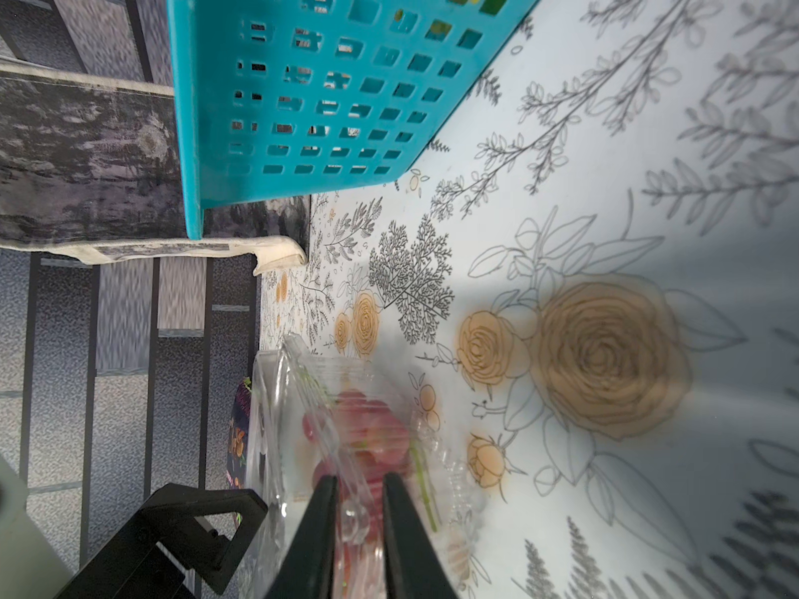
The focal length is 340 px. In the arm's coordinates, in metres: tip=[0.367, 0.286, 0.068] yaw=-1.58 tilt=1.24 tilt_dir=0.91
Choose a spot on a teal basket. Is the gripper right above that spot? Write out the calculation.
Teal basket: at (318, 90)
Going straight down, the gripper lands at: (507, 468)
Gap right in the picture ≈ -0.006 m
Gap up in the picture ≈ 0.118 m
Picture right, in the arm's axes = (cos(yaw), sin(yaw)) = (cos(-1.58), sin(-1.58)) = (-0.009, -1.000)
Picture up, in the arm's axes = (-sin(yaw), cos(yaw)) = (1.000, -0.009)
Move = gap right × picture right + gap up × picture up = -0.006 × (-0.009, -1.000) + 0.118 × (1.000, -0.009) = (0.118, 0.005) m
Goal = tip + move = (0.367, 0.286) + (0.118, 0.005) = (0.485, 0.291) m
Length of the move = √(0.118² + 0.005²) = 0.118 m
Lined up (within 0.02 m)? 0.118 ≥ 0.02, so no
